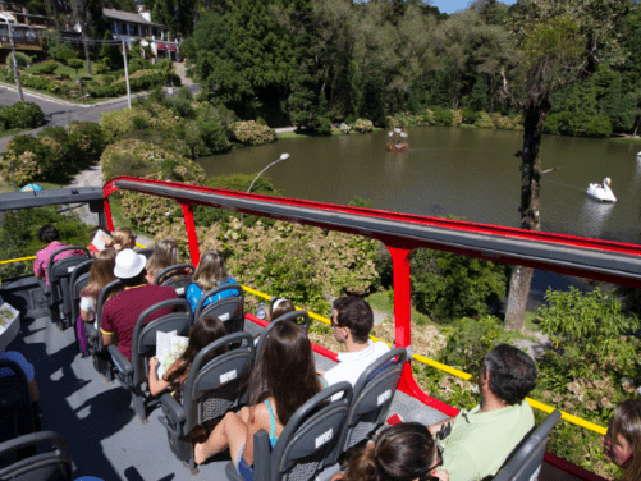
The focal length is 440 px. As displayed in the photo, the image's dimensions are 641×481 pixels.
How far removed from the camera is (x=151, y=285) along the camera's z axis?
306 cm

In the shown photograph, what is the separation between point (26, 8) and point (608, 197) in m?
72.3

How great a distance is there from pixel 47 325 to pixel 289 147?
36652 mm

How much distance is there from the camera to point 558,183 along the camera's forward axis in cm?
2891

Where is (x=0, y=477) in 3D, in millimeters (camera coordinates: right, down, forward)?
(-1045, 777, 1470)

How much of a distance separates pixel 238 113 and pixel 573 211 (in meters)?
31.6

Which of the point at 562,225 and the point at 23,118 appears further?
the point at 23,118

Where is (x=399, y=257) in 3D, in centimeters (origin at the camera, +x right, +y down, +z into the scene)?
(46, 10, 253)

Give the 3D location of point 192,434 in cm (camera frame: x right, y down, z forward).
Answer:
(-76, 116, 265)

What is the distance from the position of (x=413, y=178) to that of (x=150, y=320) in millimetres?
28246

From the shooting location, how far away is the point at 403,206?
23.2 m

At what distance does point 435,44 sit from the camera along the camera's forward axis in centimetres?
5752

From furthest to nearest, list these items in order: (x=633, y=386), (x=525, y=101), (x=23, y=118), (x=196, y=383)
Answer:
1. (x=23, y=118)
2. (x=525, y=101)
3. (x=633, y=386)
4. (x=196, y=383)

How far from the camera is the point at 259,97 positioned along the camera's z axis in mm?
44875

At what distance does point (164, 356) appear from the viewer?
2.68 metres

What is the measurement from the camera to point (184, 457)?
2699 millimetres

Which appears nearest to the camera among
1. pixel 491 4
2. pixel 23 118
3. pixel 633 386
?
pixel 633 386

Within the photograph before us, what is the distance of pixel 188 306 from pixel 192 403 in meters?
0.73

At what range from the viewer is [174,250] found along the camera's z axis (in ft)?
12.4

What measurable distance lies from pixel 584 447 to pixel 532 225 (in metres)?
7.98

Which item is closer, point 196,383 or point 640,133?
point 196,383

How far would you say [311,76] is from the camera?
44.8 m

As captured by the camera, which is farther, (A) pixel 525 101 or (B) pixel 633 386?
(A) pixel 525 101
